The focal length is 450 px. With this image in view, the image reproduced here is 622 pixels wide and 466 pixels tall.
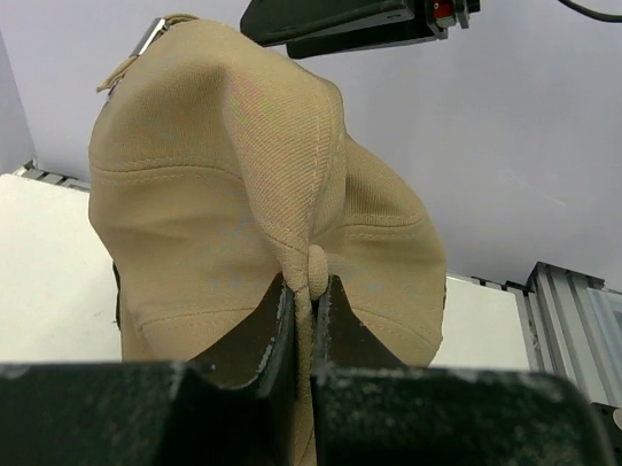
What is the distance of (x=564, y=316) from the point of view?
1.819ft

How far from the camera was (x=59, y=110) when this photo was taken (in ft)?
2.028

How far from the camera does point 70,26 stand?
1.776ft

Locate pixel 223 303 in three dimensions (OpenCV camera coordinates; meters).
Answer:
(-0.029, 0.023, 0.151)

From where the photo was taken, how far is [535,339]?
54.3cm

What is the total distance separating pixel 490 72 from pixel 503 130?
0.070 metres

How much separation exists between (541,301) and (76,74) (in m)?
0.671

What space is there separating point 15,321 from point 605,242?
68.8 centimetres

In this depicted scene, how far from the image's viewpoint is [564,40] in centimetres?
44.2

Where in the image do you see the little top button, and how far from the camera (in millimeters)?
(315,262), 135 millimeters

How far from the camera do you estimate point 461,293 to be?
0.558m

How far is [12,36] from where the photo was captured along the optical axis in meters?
0.563

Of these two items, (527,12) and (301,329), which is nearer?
(301,329)

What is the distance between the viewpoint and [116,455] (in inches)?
1.20

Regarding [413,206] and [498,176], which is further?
[498,176]

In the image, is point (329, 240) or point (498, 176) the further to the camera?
point (498, 176)

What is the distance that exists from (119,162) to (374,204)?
0.097 meters

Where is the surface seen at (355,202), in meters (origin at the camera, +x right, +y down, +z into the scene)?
(0.017, -0.011, 0.168)
